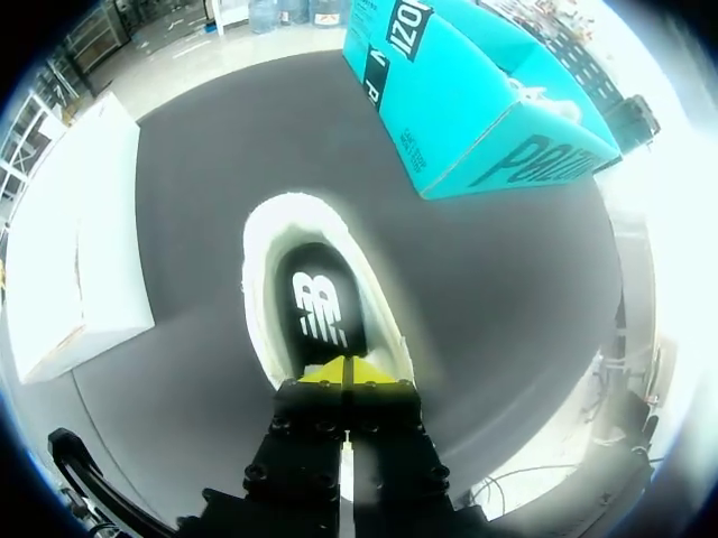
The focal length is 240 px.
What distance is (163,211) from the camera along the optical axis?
19.2 centimetres

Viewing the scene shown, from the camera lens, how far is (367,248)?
0.218 m

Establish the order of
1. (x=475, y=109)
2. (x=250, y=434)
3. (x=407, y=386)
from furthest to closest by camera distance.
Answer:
1. (x=250, y=434)
2. (x=475, y=109)
3. (x=407, y=386)

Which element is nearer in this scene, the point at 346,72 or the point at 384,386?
the point at 384,386

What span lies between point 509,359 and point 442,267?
15.1cm

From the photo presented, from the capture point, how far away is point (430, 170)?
0.197 m

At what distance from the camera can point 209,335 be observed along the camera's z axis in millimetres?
187

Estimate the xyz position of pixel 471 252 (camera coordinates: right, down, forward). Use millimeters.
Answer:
(132, -21, 235)

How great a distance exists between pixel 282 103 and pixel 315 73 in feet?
0.263

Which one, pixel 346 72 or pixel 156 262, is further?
pixel 346 72

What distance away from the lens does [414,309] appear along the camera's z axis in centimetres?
21.7

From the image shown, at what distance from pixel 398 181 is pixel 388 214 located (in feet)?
0.138

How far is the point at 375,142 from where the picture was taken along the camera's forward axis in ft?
0.772

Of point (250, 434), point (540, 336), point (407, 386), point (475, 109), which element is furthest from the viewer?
point (540, 336)

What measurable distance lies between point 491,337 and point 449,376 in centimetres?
6.8

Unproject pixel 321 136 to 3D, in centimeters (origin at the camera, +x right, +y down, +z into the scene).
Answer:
(-3.3, -14.8, 22.7)

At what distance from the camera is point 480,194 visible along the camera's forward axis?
25.0 cm

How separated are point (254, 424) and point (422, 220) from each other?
0.265m

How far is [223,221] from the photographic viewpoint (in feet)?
0.662

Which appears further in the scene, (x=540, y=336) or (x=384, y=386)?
(x=540, y=336)

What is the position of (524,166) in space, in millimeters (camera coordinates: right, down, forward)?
(187, -114, 186)

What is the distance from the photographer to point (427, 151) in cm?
18.8

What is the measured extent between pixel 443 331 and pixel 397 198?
0.141m
